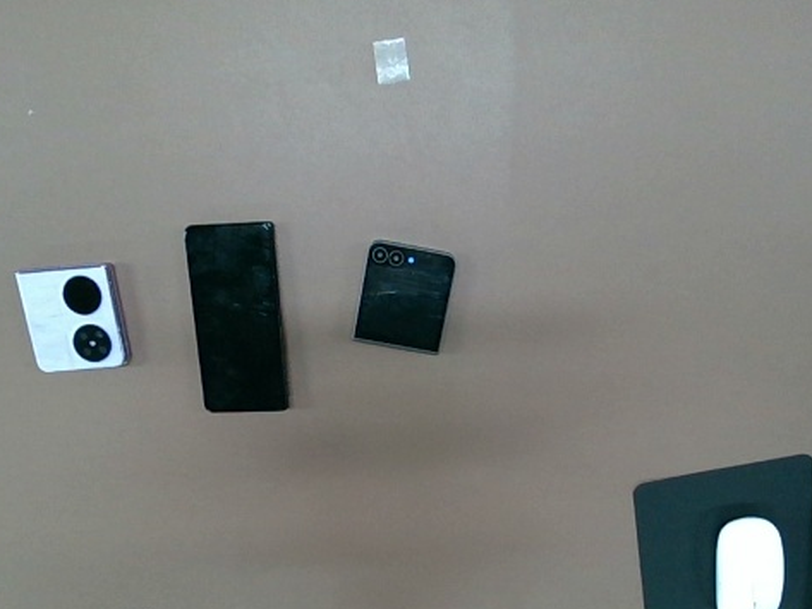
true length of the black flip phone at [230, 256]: 6.0 inches.
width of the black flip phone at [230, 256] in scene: 2.8 inches.
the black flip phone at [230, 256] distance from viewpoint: 20.9 inches.
